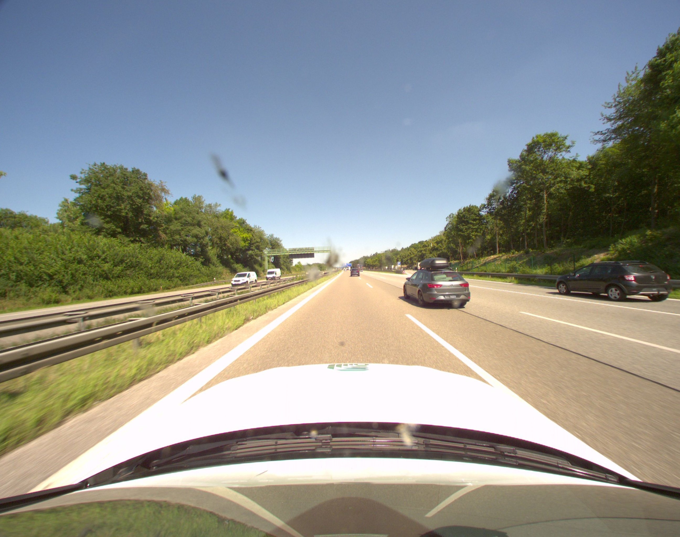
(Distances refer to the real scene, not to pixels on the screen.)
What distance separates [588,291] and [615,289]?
1.26m

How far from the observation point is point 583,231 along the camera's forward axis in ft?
133

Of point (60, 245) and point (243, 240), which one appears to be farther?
point (243, 240)

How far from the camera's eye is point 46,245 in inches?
1006

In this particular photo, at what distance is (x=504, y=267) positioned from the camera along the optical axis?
31905 mm

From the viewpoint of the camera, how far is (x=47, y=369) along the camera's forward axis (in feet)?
9.86

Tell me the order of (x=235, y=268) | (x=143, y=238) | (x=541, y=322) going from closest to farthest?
(x=541, y=322) < (x=143, y=238) < (x=235, y=268)

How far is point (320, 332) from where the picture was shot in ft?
20.9

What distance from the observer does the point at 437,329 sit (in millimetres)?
6384

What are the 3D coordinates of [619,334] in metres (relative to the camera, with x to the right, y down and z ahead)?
(5.99, 1.46, 5.55)

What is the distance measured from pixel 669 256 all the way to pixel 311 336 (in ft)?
75.8

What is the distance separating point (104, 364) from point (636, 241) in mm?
29568

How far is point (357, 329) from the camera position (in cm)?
660

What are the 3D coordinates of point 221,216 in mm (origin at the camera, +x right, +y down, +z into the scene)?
(-30534, -12342, 62805)

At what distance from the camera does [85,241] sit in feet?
99.5

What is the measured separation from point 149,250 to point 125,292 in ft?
35.3

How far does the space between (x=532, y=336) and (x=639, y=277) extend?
7.90 meters

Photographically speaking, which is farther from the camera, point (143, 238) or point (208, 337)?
point (143, 238)

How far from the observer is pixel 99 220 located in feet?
107

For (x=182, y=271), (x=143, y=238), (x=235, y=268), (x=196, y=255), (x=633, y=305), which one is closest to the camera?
(x=633, y=305)

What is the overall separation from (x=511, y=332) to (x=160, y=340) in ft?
25.6

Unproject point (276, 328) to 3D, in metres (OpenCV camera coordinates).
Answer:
(-1.83, 1.65, 6.84)
